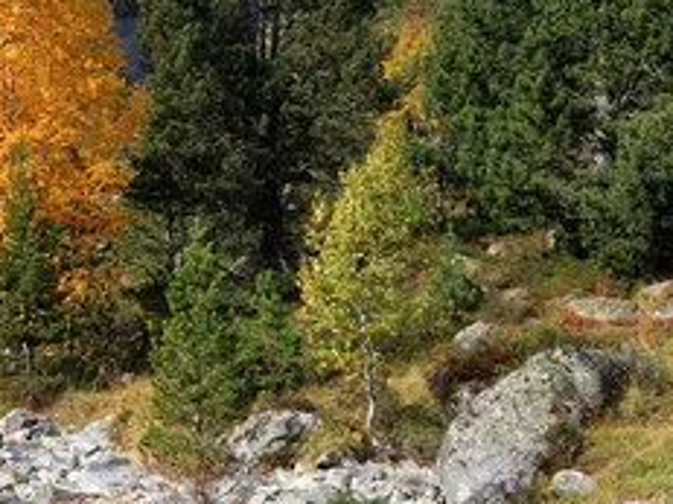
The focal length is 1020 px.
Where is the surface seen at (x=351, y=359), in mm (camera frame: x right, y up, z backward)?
(328, -2261, -21135)

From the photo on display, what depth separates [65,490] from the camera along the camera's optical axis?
20.2 m

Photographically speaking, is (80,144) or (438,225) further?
(438,225)

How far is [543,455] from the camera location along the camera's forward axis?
61.7 ft

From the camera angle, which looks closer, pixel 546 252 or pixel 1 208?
pixel 1 208

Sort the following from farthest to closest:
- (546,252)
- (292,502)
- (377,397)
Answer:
(546,252) → (377,397) → (292,502)

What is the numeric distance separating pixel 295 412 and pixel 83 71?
434 inches

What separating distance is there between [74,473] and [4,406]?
200 inches

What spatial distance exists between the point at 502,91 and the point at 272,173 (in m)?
8.64

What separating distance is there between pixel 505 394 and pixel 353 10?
13.8 metres

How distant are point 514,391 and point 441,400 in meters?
3.36

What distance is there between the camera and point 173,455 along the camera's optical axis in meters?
16.8

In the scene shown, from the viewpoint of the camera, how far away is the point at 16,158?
84.0 feet

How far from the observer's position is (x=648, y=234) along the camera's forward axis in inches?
1128

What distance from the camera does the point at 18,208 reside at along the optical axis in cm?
2405

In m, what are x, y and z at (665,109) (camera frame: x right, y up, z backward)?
(9.09, 3.92, -27.65)

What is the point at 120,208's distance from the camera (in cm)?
2811

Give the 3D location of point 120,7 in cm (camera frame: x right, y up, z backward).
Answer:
(-644, 734, -3147)

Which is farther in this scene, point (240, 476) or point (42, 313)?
point (42, 313)

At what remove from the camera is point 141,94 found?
2924 cm

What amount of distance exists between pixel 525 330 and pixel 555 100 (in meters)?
8.49

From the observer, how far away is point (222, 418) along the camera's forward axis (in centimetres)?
1715

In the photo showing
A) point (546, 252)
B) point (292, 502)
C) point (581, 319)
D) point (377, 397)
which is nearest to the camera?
point (292, 502)
